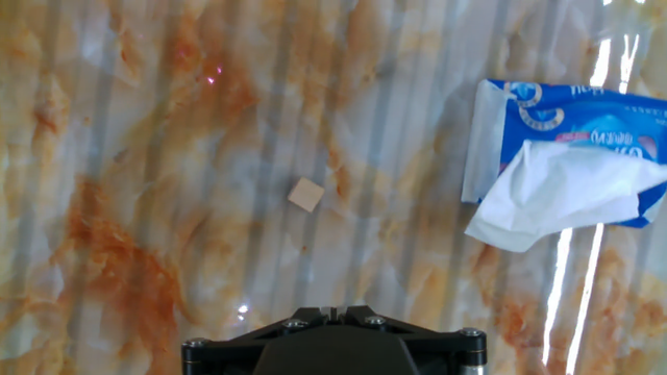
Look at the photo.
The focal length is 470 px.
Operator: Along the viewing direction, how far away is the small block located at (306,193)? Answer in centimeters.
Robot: about 34.1 cm
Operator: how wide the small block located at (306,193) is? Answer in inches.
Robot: about 0.8 in
